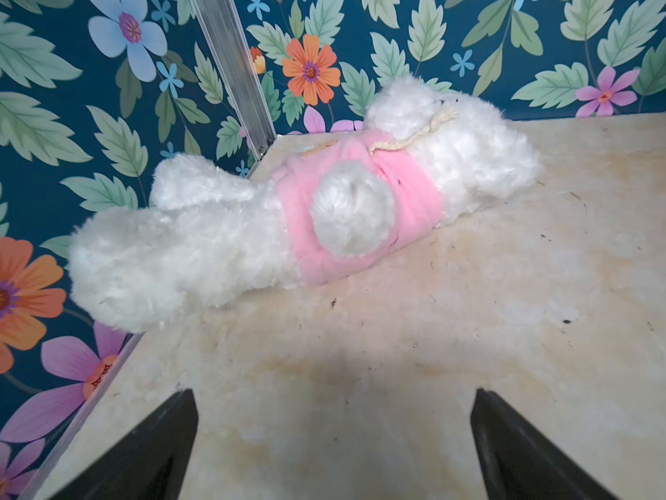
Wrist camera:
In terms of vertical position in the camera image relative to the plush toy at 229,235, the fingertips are further down.
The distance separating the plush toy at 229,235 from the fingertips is 12 cm.
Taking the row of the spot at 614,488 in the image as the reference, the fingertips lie above it.
